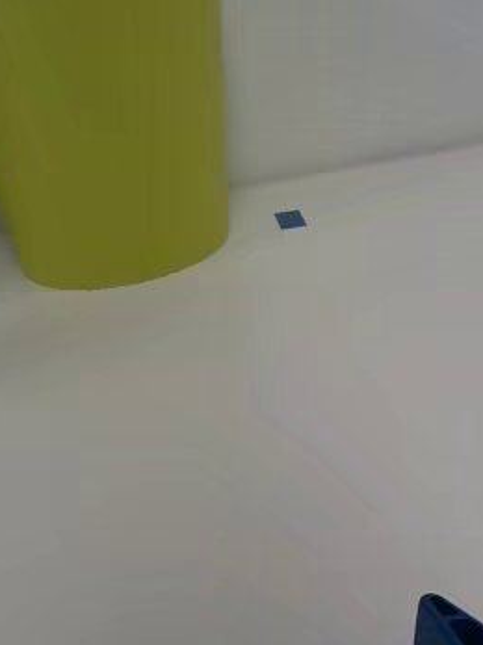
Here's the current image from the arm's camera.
Please report the distance between the lens and point column 205, row 17.
a: 29.0 inches b: 11.3 inches c: 46.5 inches d: 18.1 inches
d: 18.1 inches

Please report the distance between the lens and the light green bin at pixel column 86, row 77.
a: 11.6 inches b: 5.5 inches c: 16.8 inches d: 8.0 inches
c: 16.8 inches

Please report the distance between the lens and point column 368, row 348.
a: 8.4 inches b: 14.8 inches c: 26.1 inches d: 4.7 inches
b: 14.8 inches

Please report the distance between the lens and point column 234, row 456.
a: 7.1 inches b: 12.0 inches
b: 12.0 inches

